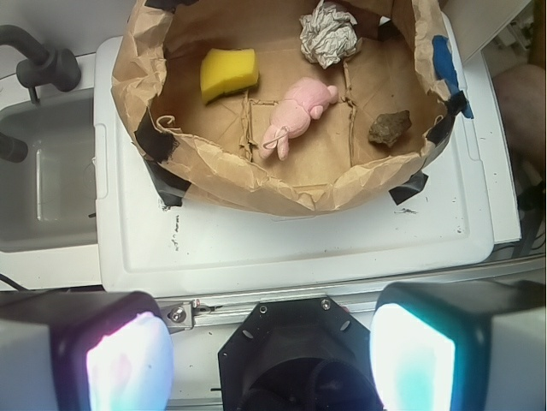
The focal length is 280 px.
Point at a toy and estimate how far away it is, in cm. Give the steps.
Pixel: (299, 110)
Opposite edges: (260, 154), (323, 82)
Span in the image = sqrt((323 - 260)^2 + (154 - 82)^2) = 96 px
Real span: about 9.0 cm
Depth = focal length * real span / span in the image = 280 * 9.0 / 96 = 26.2 cm
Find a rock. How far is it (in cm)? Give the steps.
Pixel: (390, 128)
Opposite edges: (374, 142), (405, 109)
Span in the image = sqrt((405 - 374)^2 + (142 - 109)^2) = 45 px
Real span: about 4.3 cm
Depth = focal length * real span / span in the image = 280 * 4.3 / 45 = 26.8 cm
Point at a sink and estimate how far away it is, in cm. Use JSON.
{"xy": [42, 171], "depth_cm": 33.0}
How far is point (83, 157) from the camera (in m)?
0.329
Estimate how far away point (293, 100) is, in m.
0.256
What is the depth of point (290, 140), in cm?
29.3
